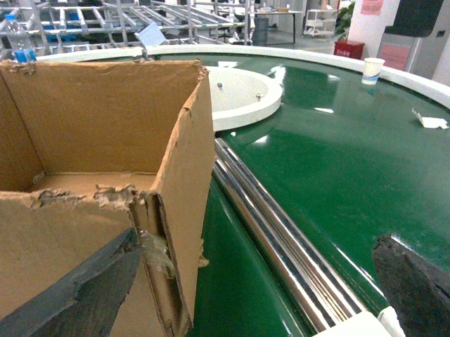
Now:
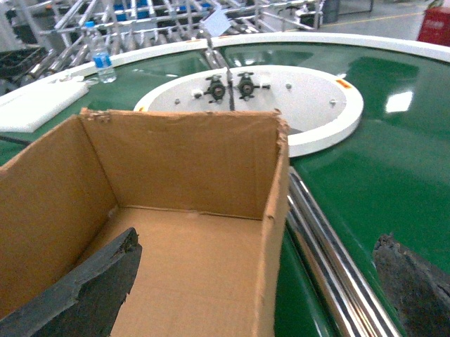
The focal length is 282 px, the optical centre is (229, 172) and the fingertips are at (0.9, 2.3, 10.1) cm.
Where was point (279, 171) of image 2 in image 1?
[197, 88]
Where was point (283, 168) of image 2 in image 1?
[201, 88]
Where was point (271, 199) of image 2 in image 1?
[187, 100]
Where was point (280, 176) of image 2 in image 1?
[198, 91]
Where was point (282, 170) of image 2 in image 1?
[200, 89]
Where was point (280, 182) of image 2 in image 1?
[197, 93]
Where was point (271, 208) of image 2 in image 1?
[188, 103]
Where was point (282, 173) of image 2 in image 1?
[200, 90]
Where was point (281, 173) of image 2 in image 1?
[199, 89]
